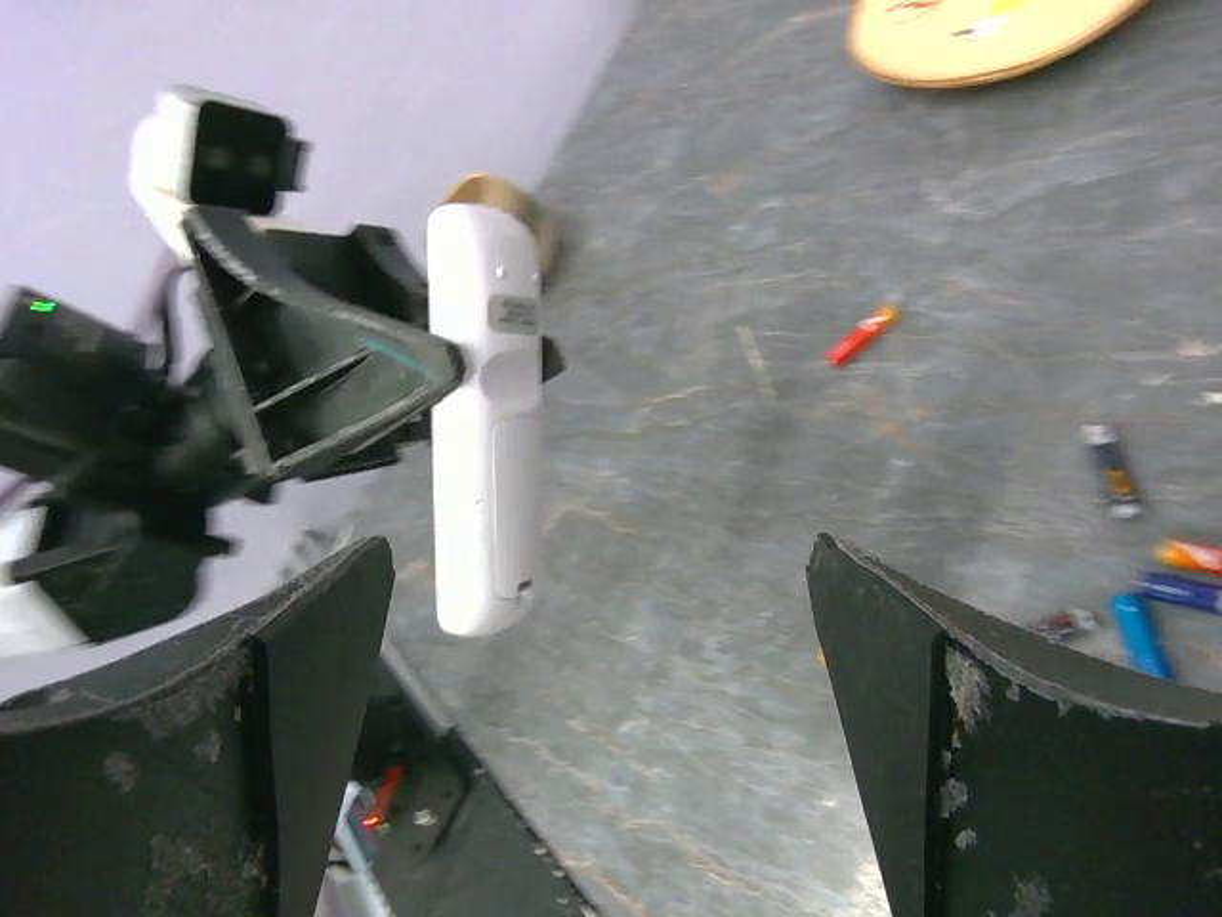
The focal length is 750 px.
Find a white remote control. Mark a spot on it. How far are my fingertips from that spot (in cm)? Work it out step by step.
Where the fingertips would meet: at (596, 551), depth ≈ 14.9 cm
White remote control: at (482, 253), depth ≈ 23.2 cm
Ahead = object depth − fingertip depth = 23.2 − 14.9 = 8.3 cm
Right of the fingertips ≈ -3.7 cm
Down from the fingertips ≈ -8.2 cm
Total distance = √(ahead² + right² + down²) = √(8.3² + (-3.7)² + (-8.2)²) = 12.2 cm
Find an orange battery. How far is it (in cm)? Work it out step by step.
Pixel: (854, 342)
Opposite edges: (829, 362), (895, 307)
Apparent span = √((895 − 829)² + (362 − 307)²) = 86 px
Actual span ≈ 4.5 cm
Distance from the camera = focal length × actual span ÷ apparent span = 750 × 4.5 ÷ 86 = 39.2 cm
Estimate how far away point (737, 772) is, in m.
0.371
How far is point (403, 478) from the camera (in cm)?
69.8
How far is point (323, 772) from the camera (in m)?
0.114
